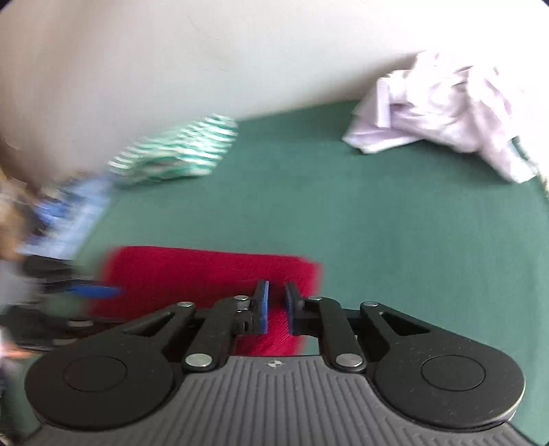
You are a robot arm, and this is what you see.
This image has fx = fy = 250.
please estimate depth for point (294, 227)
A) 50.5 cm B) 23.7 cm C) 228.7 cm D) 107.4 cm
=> B) 23.7 cm
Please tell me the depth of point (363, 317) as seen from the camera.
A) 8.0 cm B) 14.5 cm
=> A) 8.0 cm
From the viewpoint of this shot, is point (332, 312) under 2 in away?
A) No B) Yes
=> A) No
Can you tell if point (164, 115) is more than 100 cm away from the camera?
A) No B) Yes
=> A) No
